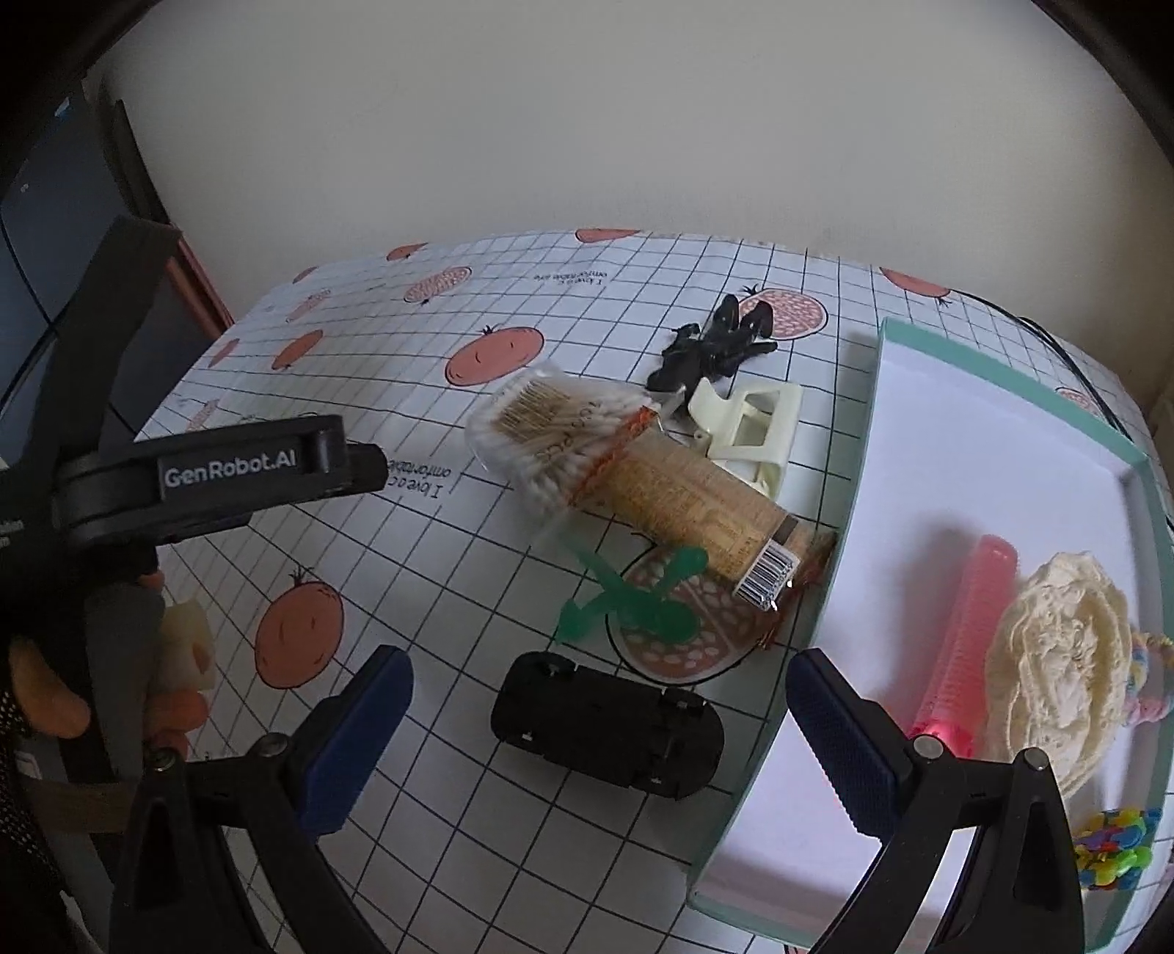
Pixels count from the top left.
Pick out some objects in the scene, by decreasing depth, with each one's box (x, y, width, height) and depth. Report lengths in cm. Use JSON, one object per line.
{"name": "cotton swab pack", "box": [467, 366, 193, 153], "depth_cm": 19.3}
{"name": "white plastic part", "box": [688, 378, 114, 122], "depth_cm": 18.2}
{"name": "green plastic toy", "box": [555, 545, 153, 100], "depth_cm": 16.4}

